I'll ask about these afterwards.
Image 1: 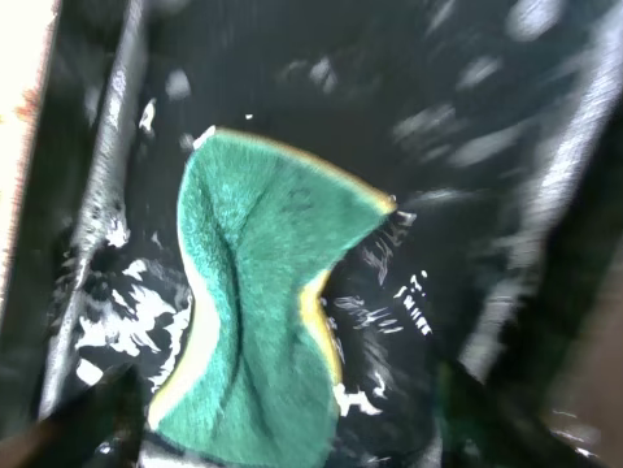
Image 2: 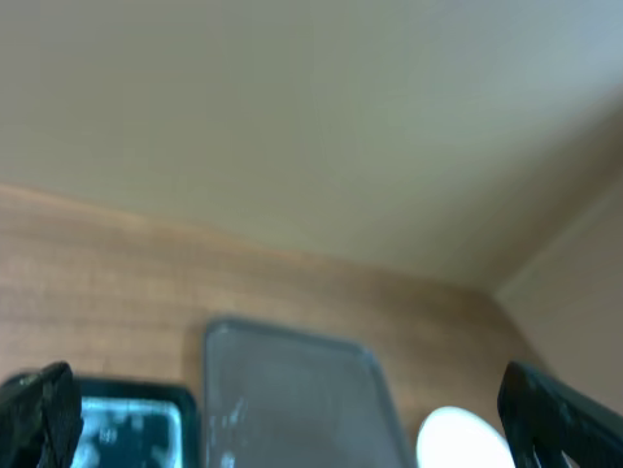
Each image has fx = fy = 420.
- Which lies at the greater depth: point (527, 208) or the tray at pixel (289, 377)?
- point (527, 208)
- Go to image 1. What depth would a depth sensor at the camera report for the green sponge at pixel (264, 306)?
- ~0.145m
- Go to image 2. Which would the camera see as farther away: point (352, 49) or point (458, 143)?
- point (458, 143)
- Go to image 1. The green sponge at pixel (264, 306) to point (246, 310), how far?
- ~0.006m
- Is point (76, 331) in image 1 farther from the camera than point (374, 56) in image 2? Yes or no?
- no
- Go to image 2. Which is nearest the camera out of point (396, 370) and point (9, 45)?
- point (9, 45)
